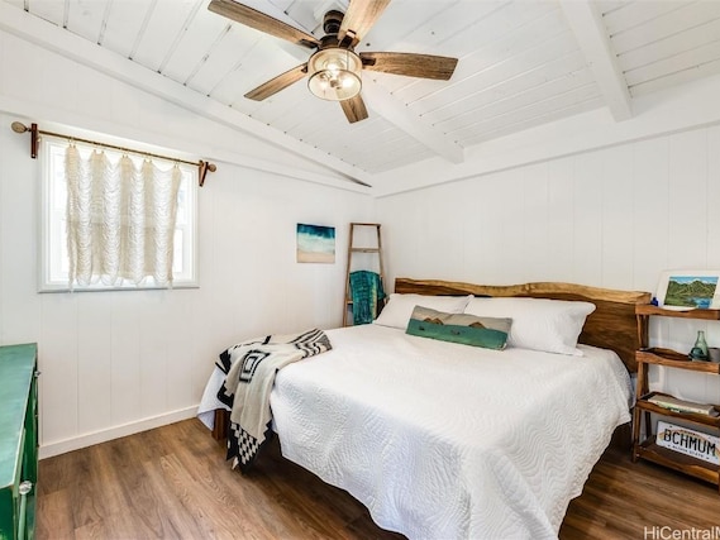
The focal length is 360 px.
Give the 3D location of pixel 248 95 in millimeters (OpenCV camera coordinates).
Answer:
(-660, -1030, 2077)

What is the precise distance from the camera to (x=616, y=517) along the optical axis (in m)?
1.75

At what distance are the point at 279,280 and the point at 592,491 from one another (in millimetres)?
2671

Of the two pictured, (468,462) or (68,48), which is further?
(68,48)

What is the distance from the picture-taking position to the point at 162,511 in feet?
5.59

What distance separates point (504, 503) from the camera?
1.17 metres

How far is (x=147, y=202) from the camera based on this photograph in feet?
8.23

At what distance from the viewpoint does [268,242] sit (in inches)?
129

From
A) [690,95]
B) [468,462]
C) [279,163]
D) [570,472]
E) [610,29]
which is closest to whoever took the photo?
[468,462]

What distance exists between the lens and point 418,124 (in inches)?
112

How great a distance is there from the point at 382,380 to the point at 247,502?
3.09 feet

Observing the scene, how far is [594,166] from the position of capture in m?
2.70

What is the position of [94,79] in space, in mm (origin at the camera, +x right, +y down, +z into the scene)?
(-1790, -1285, 2317)

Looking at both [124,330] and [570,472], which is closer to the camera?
[570,472]

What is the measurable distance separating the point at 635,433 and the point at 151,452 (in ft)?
9.93

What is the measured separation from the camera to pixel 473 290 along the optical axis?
3.24m

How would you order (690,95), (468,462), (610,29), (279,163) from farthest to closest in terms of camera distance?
1. (279,163)
2. (690,95)
3. (610,29)
4. (468,462)

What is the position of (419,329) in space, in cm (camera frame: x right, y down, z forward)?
(46, 47, 283)

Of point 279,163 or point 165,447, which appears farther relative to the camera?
point 279,163

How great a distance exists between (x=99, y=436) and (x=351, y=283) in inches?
97.9

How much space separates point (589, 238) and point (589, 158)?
588 mm

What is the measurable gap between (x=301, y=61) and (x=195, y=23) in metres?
0.65

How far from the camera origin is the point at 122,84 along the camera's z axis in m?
2.43
